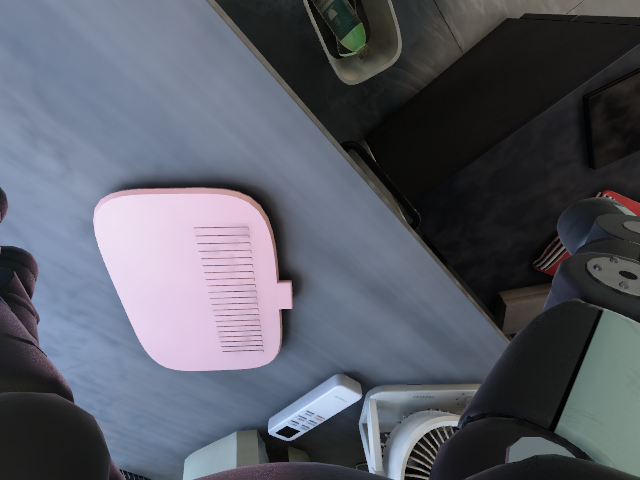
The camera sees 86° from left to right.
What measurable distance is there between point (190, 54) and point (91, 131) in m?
0.10

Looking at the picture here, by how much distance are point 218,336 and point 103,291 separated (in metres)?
0.12

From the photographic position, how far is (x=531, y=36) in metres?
0.80

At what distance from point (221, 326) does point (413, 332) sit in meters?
0.21

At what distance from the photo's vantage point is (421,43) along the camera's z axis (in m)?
0.98

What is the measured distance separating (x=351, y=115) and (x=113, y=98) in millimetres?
929

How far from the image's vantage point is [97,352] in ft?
1.26

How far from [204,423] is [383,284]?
0.34 meters

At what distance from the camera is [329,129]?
1.10 meters

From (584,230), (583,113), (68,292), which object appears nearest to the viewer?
(584,230)

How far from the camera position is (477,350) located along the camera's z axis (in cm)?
42.0

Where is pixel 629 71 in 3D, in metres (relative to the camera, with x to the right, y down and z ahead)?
(0.525, -0.286, 0.577)

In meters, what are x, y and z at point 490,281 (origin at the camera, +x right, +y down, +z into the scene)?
(0.420, 0.102, 0.837)

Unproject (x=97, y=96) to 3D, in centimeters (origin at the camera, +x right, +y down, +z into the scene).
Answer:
(-15.3, -9.9, 23.4)

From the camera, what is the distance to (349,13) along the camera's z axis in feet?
2.59

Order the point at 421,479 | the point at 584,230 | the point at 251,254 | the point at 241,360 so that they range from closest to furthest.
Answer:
1. the point at 584,230
2. the point at 251,254
3. the point at 241,360
4. the point at 421,479

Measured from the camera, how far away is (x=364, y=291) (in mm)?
352

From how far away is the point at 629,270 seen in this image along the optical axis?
8.4 centimetres

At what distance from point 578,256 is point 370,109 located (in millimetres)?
1070

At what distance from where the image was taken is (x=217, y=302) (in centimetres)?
33.0

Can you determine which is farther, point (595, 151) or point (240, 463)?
point (595, 151)

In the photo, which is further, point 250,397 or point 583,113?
point 583,113

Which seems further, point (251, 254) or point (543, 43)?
point (543, 43)
